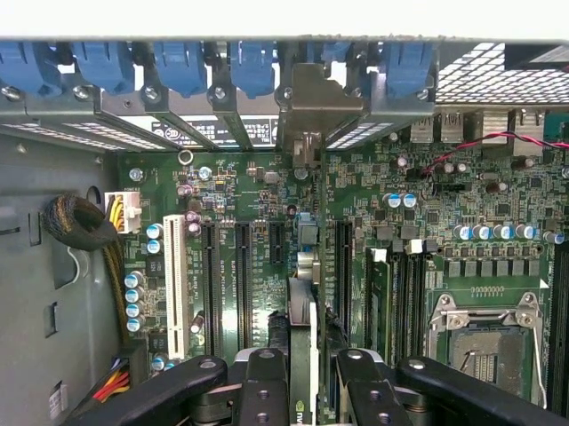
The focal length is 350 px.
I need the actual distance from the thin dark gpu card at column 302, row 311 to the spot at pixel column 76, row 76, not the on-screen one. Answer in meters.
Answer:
Approximately 0.115 meters
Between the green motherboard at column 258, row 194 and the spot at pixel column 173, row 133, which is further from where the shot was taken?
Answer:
The green motherboard at column 258, row 194
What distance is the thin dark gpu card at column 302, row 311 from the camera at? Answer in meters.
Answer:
Approximately 0.146 meters
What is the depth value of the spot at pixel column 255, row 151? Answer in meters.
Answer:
Approximately 0.212 meters
